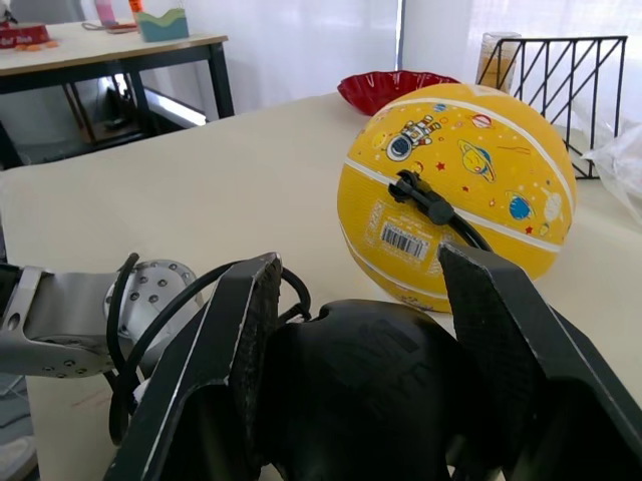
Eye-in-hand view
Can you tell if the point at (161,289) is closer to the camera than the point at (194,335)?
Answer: No.
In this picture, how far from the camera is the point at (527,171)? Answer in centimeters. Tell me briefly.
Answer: 22.2 centimeters or so.
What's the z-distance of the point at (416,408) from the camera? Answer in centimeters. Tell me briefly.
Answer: 6.4 centimeters, roughly.
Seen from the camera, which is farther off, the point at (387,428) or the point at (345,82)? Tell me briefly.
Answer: Looks like the point at (345,82).
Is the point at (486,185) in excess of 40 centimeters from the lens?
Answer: No.
